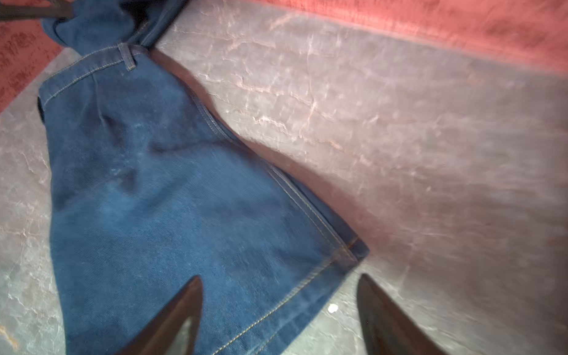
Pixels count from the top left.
From the lens, the surface at <490, 14> is about 21.4 centimetres away.
The distance from the camera to the surface at <355, 335> is 17.0 centimetres.
When the surface at <206, 39> and the surface at <237, 150> are compared by distance to the camera, the closer is the surface at <237, 150>.
